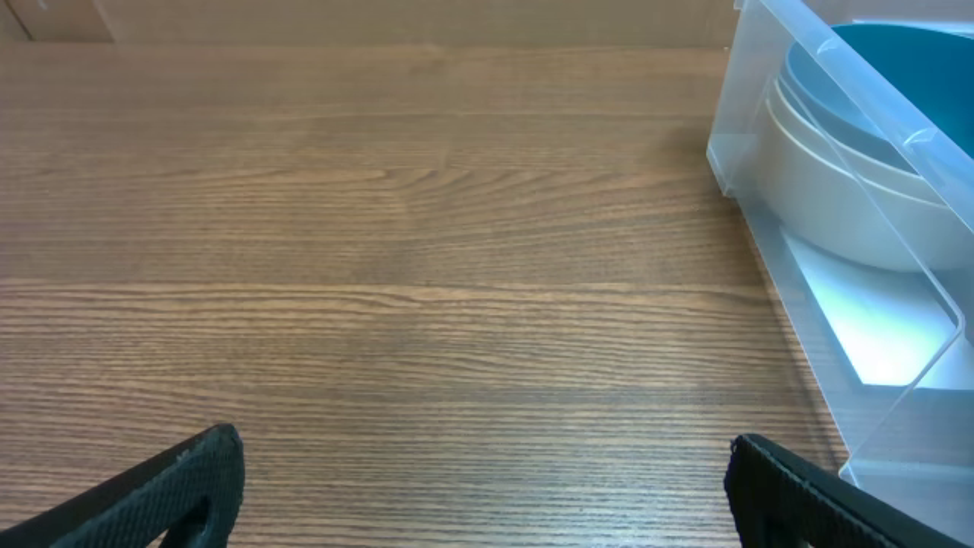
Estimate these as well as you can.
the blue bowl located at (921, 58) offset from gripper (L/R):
right: 29.2 cm
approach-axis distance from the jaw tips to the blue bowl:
29.1 cm
